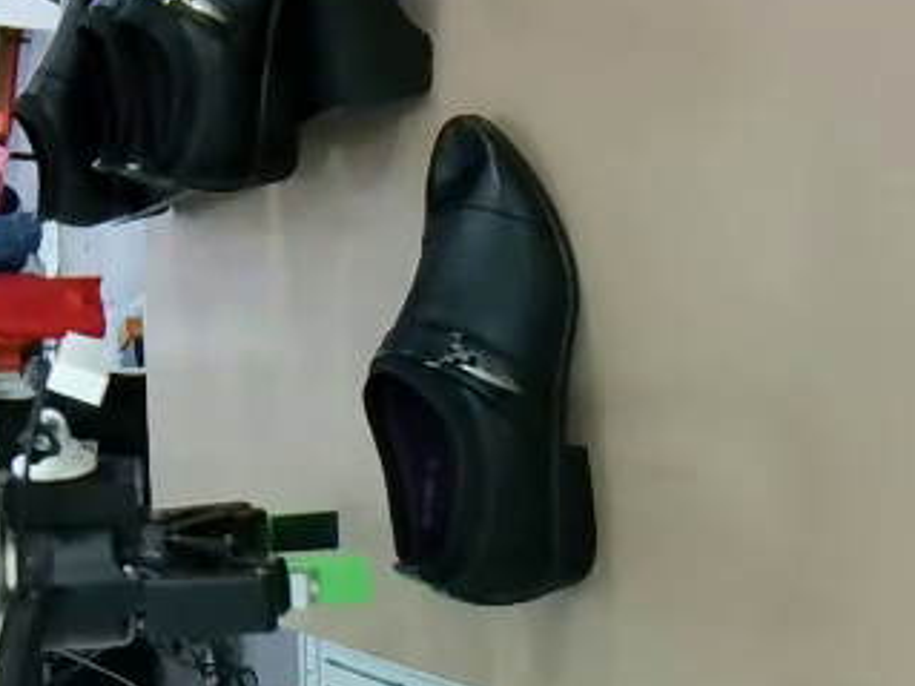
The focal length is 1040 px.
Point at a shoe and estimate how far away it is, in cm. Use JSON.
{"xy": [489, 483], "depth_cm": 52.0}
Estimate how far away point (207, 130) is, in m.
0.608
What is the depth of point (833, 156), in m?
0.406
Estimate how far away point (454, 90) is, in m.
0.623
